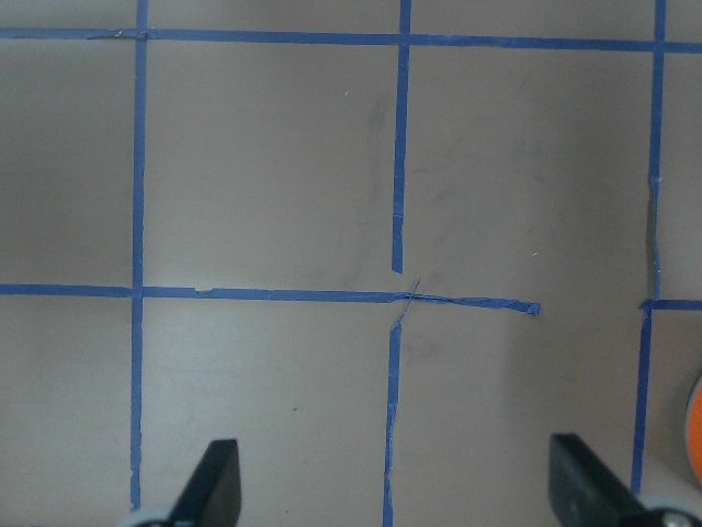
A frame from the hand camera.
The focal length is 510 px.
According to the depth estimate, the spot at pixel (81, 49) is 46.8 cm from the camera.
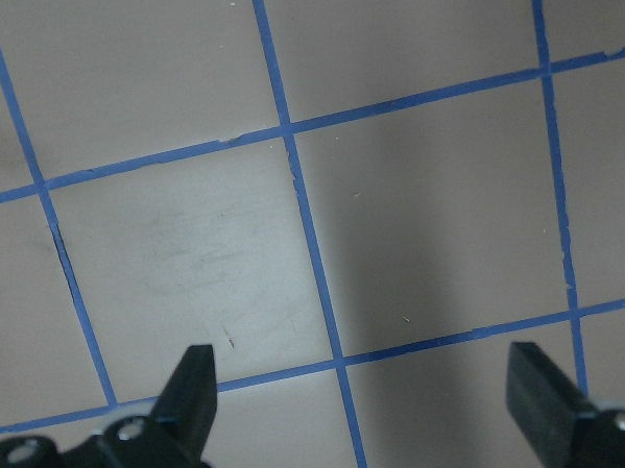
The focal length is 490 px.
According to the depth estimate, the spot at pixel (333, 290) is 47.9 cm from the camera.
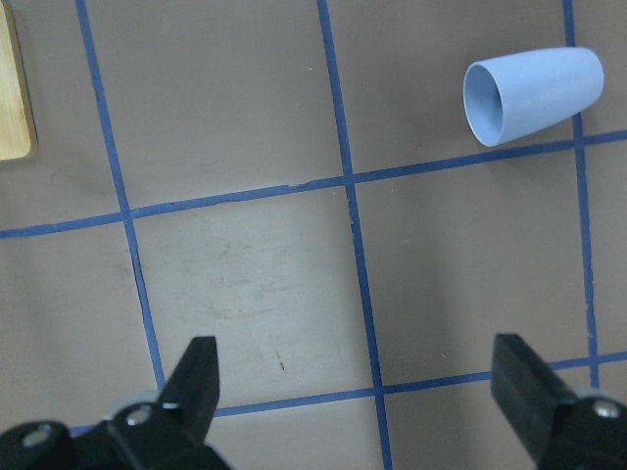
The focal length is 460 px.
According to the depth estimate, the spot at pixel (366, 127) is 47.1 cm from the camera.
